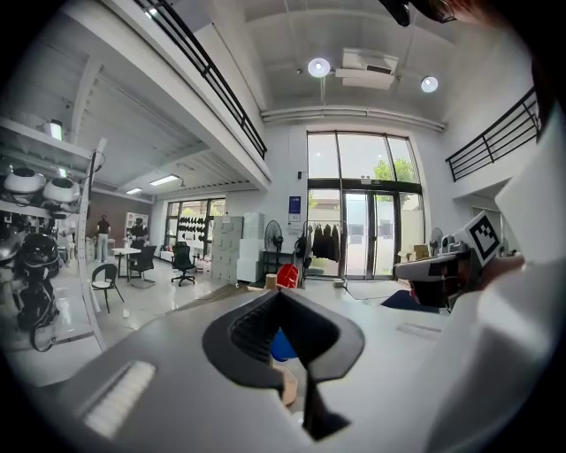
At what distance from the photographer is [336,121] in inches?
136.69

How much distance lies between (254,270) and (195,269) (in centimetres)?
228.0

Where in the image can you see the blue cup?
[279, 346]

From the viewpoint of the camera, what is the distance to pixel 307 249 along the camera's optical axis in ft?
10.121

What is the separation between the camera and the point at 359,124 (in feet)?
10.750

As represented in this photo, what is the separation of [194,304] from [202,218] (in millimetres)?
3238

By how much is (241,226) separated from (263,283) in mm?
1474

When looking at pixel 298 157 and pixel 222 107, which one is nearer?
pixel 222 107

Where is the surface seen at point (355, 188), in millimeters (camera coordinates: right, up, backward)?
(2151, 1021, -3418)

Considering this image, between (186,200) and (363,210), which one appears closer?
(363,210)

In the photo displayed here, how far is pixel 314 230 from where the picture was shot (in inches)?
126.20

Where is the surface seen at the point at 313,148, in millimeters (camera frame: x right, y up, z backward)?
(1082, 2394, -3810)

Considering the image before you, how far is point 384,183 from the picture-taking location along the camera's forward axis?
3219 mm

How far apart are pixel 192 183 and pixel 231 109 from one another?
2.704 metres

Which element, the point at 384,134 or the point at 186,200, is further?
the point at 186,200

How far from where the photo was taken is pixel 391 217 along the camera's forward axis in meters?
3.159

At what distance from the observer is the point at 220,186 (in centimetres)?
398.9

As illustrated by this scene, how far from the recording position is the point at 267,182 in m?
3.569
